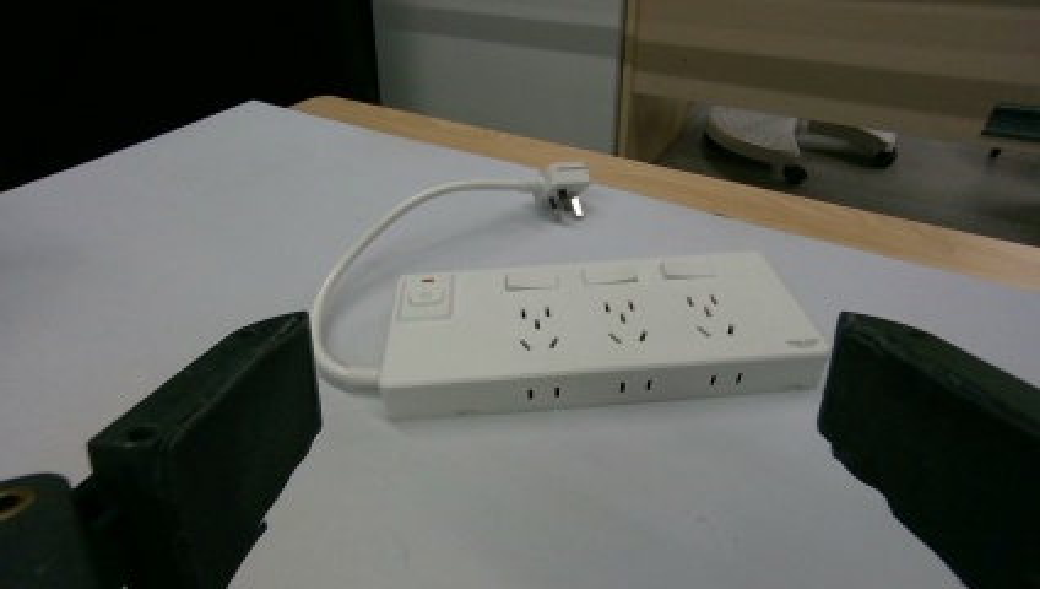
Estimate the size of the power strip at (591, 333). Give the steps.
Actual span ~ 21.1 cm
Edge pixels: (386, 348), (809, 319)
Apparent span = sqrt((809 - 386)**2 + (348 - 319)**2) = 424 px
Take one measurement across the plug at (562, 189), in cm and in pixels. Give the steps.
Actual span ~ 3.9 cm
Edge pixels: (557, 216), (568, 163)
Apparent span = sqrt((568 - 557)**2 + (216 - 163)**2) = 54 px
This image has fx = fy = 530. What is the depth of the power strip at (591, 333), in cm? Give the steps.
Depth = focal length * actual span / apparent span = 530 * 21.1 / 424 = 26.4 cm
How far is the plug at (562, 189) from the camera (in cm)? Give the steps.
Depth = focal length * actual span / apparent span = 530 * 3.9 / 54 = 38.3 cm
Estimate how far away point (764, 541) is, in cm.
20.5
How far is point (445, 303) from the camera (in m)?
0.286
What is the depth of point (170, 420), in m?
0.061
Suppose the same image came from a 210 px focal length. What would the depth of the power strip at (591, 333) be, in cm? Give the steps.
Depth = focal length * actual span / apparent span = 210 * 21.1 / 424 = 10.5 cm
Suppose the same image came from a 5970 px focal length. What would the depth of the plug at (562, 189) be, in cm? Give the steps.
Depth = focal length * actual span / apparent span = 5970 * 3.9 / 54 = 431.2 cm
